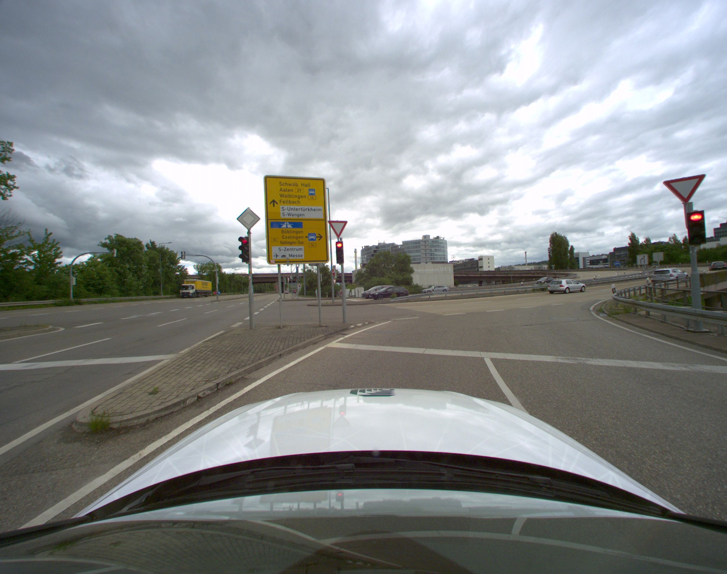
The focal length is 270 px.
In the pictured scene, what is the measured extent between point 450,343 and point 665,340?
5.34 metres

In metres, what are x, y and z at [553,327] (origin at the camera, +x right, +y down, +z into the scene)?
(6.27, 1.41, 9.23)

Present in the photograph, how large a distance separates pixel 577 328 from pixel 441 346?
5520 mm

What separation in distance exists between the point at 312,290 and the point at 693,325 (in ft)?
200

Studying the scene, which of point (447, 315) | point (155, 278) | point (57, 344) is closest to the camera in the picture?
point (57, 344)

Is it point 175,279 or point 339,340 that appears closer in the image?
point 339,340

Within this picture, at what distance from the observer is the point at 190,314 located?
1691cm

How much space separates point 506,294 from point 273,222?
88.5ft

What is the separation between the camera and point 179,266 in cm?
6011

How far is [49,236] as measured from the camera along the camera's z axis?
3097 centimetres

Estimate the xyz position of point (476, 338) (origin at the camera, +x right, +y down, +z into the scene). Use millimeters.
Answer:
(3014, 1466, 7611)

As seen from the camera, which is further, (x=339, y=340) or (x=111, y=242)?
(x=111, y=242)

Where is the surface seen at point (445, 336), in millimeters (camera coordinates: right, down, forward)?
(2275, 1475, 8016)

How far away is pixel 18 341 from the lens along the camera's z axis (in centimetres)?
849

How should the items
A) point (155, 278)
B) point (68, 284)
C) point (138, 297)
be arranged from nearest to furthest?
point (68, 284), point (138, 297), point (155, 278)

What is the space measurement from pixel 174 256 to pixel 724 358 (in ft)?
239

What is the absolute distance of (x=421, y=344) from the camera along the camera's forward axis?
6.89m

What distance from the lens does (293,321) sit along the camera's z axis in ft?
42.6

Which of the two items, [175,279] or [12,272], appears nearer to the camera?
[12,272]

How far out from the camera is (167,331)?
10.3 meters

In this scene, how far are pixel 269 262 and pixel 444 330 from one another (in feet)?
21.9

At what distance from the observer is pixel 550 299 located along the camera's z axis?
2198 centimetres

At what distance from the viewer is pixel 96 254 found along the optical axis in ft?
107
